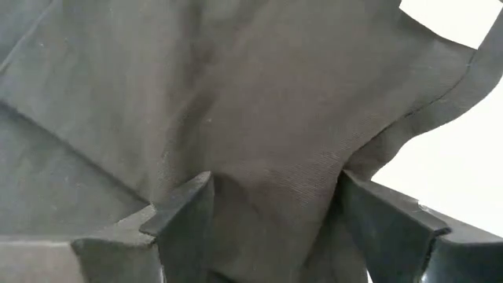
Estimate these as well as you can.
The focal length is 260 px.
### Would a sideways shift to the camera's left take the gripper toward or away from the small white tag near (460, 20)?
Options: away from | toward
away from

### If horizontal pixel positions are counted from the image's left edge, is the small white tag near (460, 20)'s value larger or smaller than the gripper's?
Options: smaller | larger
larger

